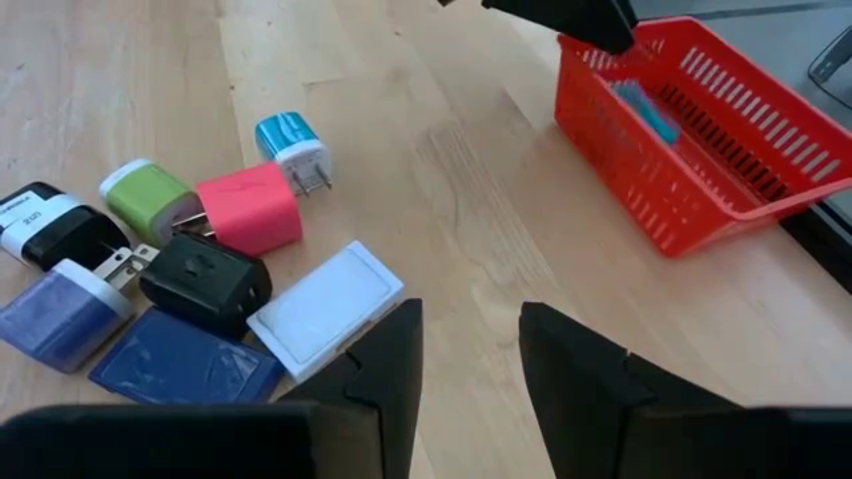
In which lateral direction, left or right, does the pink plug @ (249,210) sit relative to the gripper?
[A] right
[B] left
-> [B] left
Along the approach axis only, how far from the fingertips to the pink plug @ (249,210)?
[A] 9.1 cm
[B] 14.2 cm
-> [A] 9.1 cm
